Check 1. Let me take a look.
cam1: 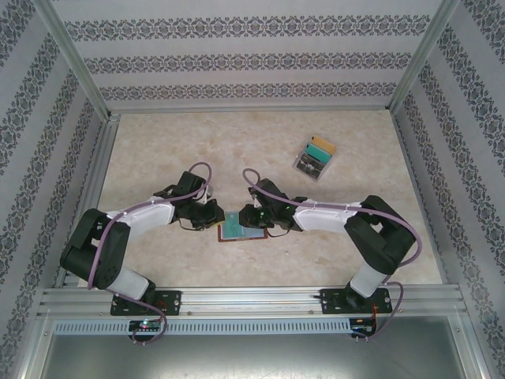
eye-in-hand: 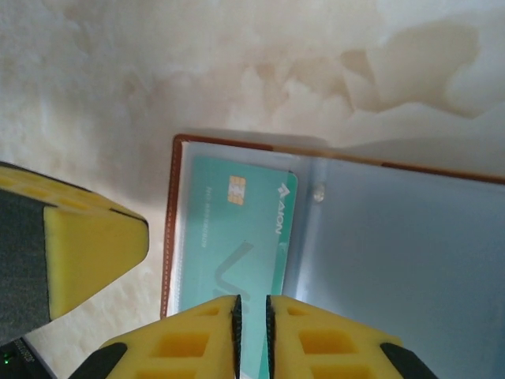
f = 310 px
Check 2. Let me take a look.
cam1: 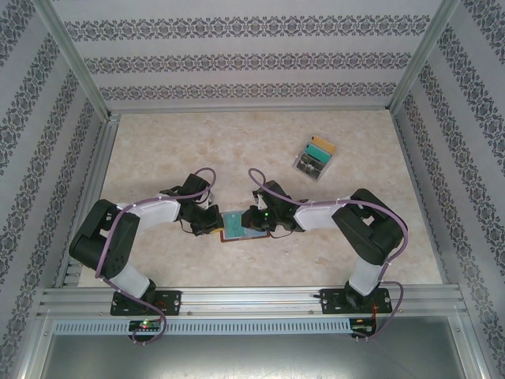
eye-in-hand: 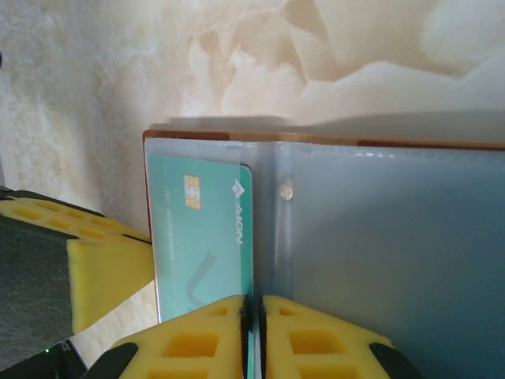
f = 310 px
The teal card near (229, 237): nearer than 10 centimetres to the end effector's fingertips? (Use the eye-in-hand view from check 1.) yes
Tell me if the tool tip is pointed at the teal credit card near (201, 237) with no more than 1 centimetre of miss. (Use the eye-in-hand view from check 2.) no
